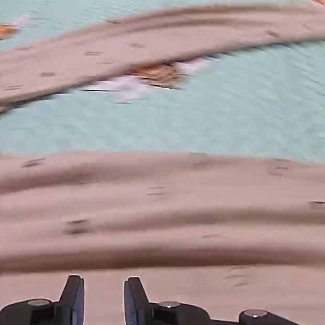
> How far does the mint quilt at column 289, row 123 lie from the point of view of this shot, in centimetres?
Estimated at 31.5 centimetres.
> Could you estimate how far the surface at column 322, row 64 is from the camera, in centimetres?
Roughly 38.6 centimetres.
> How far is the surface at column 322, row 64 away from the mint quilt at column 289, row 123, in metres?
It comes to 0.122 metres.
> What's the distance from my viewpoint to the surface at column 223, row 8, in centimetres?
Its depth is about 50.9 centimetres.
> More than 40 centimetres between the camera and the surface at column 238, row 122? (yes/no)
No
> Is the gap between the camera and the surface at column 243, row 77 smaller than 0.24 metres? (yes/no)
No
